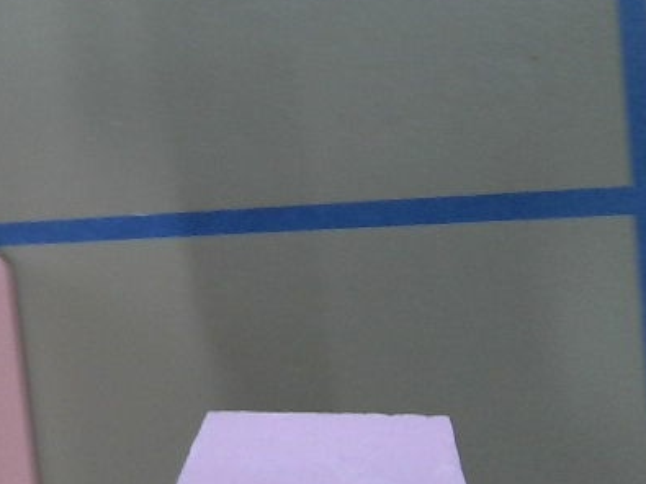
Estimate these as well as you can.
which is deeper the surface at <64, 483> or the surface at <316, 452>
surface at <64, 483>
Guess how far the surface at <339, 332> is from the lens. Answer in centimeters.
30.0
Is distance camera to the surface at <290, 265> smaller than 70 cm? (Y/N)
Y
